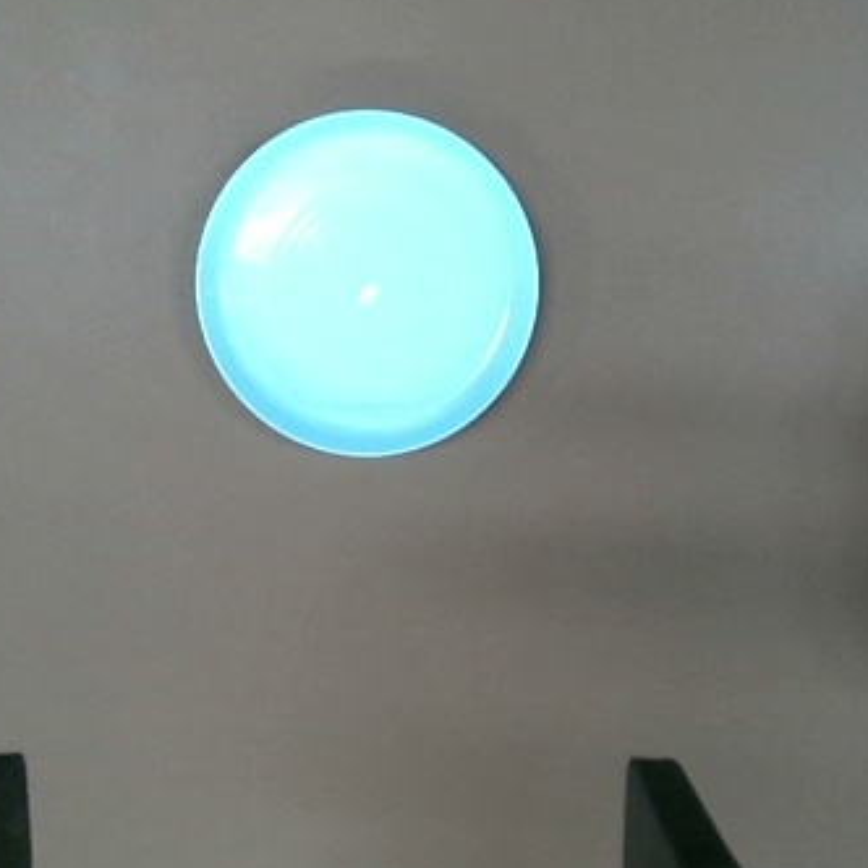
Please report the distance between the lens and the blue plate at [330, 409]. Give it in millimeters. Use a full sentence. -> The range from the camera to the blue plate at [330, 409] is 570 mm.
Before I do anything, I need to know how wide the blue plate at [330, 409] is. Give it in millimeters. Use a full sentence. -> To fit around the blue plate at [330, 409], the fingers should spread 186 mm.
